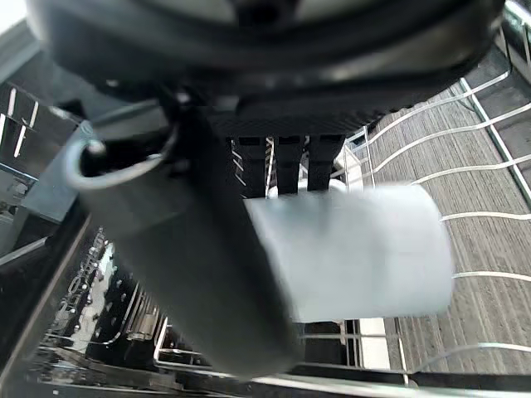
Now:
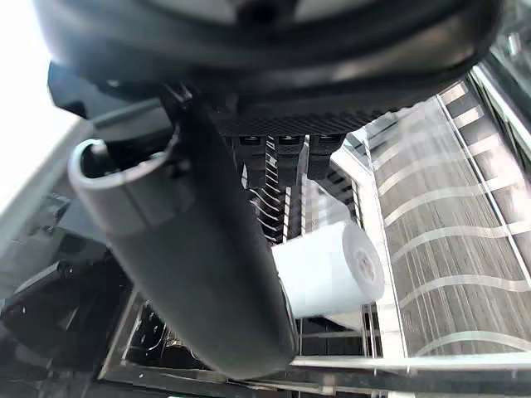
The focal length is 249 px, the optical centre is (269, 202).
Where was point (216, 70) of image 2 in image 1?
on the gripper
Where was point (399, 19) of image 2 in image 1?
on the gripper
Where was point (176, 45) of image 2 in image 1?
on the gripper
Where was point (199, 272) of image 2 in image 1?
on the gripper
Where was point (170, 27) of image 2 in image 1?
on the gripper
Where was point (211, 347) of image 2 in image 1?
on the gripper
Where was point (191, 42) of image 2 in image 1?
on the gripper
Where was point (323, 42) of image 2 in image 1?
on the gripper
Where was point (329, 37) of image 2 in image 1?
on the gripper
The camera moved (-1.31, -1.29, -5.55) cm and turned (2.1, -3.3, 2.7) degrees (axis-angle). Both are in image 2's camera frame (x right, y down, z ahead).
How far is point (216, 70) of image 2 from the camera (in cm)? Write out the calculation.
In image 1: it moves with the camera, so can't triangulate
Estimated depth: about 4.6 cm
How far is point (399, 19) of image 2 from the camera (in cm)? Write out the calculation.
In image 1: it moves with the camera, so can't triangulate
Estimated depth: about 4.1 cm
